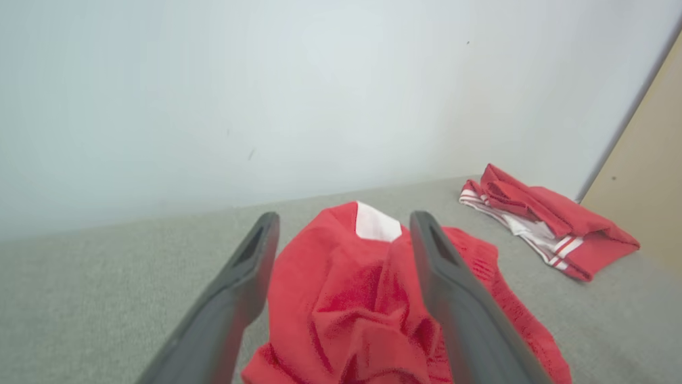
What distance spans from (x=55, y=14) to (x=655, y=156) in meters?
1.469

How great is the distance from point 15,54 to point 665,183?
4.999 feet

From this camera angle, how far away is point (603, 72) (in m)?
0.875

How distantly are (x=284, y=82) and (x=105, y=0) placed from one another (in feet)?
0.732

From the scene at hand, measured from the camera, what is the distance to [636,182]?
1058mm

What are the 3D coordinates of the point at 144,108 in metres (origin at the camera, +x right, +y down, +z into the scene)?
(-0.246, -0.105, 0.408)

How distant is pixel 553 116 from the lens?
85.8 centimetres

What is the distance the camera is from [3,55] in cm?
31.9

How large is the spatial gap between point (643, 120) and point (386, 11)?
3.445ft

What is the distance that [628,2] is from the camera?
784 millimetres

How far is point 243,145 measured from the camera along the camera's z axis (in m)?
0.495

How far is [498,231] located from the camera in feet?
1.334

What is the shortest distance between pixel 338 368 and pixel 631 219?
54.42 inches

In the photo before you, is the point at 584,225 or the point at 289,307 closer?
the point at 289,307

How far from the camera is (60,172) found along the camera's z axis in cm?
38.8

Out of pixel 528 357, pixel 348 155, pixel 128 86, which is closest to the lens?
pixel 528 357

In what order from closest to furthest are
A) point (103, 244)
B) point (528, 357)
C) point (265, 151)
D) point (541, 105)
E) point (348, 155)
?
point (528, 357), point (103, 244), point (265, 151), point (348, 155), point (541, 105)

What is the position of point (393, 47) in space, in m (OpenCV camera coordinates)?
(0.086, -0.235, 0.544)

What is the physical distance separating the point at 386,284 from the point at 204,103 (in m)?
0.391

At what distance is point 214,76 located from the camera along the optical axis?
0.434 m

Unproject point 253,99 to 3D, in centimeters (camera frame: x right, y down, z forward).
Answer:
(-12.5, -13.2, 47.2)

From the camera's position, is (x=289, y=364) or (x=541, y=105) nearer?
(x=289, y=364)

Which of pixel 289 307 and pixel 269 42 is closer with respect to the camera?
pixel 289 307
